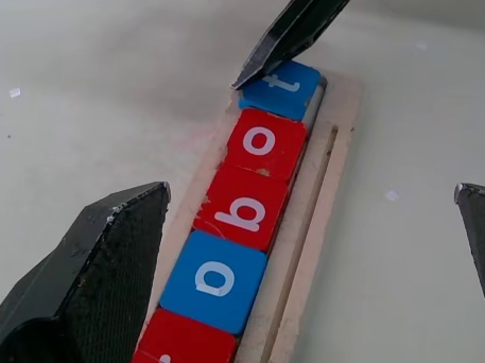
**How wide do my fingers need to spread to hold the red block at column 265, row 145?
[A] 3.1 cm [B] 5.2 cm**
[A] 3.1 cm

